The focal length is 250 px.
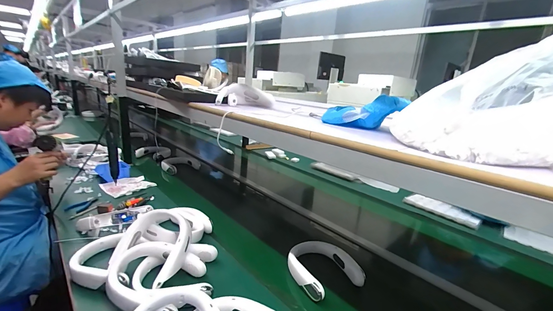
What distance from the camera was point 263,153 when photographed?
211.1cm

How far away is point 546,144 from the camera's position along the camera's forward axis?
0.36m

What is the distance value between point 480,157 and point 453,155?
3.3 centimetres

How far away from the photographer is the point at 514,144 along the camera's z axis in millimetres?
358

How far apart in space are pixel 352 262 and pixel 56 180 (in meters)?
1.16

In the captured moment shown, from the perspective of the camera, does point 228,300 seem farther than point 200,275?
No

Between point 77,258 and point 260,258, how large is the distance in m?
0.50

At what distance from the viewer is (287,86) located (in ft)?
9.16

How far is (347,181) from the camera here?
68.12 inches

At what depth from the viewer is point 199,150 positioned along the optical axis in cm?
256.5

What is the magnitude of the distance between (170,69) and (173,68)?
1.5 centimetres

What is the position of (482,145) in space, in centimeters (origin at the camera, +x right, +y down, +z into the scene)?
(30.0, -1.5, 37.0)

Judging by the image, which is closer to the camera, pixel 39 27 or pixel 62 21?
pixel 62 21

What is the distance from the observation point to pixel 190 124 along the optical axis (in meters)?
2.52

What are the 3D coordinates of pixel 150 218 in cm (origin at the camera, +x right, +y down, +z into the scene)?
(-36.0, 18.0, 72.4)

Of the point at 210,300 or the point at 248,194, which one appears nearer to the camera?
the point at 210,300

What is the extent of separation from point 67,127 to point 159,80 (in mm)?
1066

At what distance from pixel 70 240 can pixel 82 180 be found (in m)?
0.43

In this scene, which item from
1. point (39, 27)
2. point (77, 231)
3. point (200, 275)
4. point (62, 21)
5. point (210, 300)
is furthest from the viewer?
point (39, 27)

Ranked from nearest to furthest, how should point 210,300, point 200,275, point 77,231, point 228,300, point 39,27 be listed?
point 210,300, point 228,300, point 200,275, point 77,231, point 39,27

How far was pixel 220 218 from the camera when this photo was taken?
1002 mm

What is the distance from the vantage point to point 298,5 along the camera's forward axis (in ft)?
5.71

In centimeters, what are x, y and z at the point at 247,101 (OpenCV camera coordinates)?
(-11.6, -21.7, 101.0)
